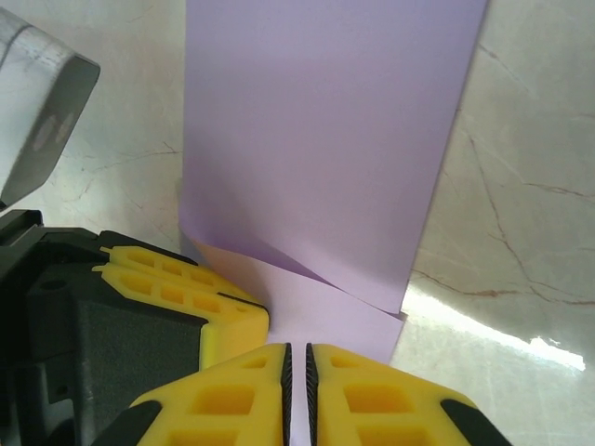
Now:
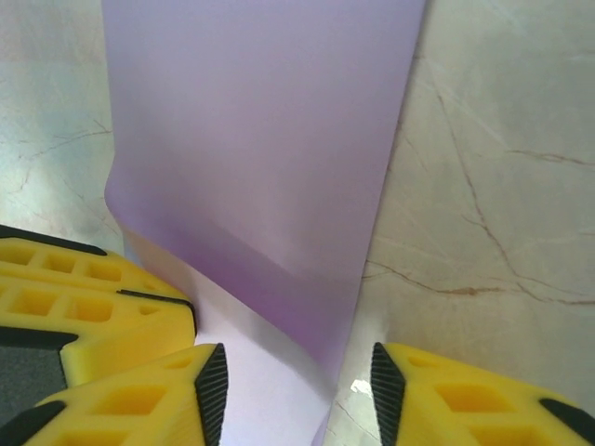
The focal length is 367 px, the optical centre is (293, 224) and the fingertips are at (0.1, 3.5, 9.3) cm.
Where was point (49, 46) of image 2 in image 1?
[128, 76]
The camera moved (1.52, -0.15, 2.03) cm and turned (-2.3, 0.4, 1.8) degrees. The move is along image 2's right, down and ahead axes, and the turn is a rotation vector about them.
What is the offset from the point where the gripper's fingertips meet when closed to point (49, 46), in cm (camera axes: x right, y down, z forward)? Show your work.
In image 1: (128, 76)
Lens distortion: small
With the camera's turn undone = (128, 76) rotated by (2.3, -0.4, -1.8) degrees = (117, 64)
Disparity in x = 117 − 49 = 68 px
Pixels from centre = 117 − 293 = -176 px
Depth = (focal length × move right − pixels from centre × move ahead) ÷ disparity = (367 × 1.52 − (-176) × 2.03) ÷ 68 = (557.84 − (-357.28)) ÷ 68 = 915.12 ÷ 68 = 13.5 cm
Right of the camera = (x − centre x) × depth ÷ focal length = (49 − 293) × 13.5 ÷ 367 = -9.0 cm
Down from the camera = (y − centre y) × depth ÷ focal length = (46 − 224) × 13.5 ÷ 367 = -6.5 cm
Offset = (right, down, depth) − fingertips = (-9.0, -6.5, 13.5) − (0.1, 3.5, 9.3) = (-9.1, -10.0, 4.2) cm
Between the fingers? no
